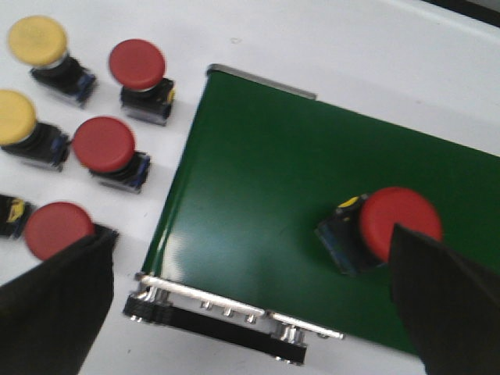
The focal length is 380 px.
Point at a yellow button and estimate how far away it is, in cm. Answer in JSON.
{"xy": [37, 38], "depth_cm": 25.5}
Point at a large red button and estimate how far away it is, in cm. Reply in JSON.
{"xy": [391, 206], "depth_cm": 19.0}
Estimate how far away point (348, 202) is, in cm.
21.9
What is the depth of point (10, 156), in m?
0.305
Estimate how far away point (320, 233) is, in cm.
23.8
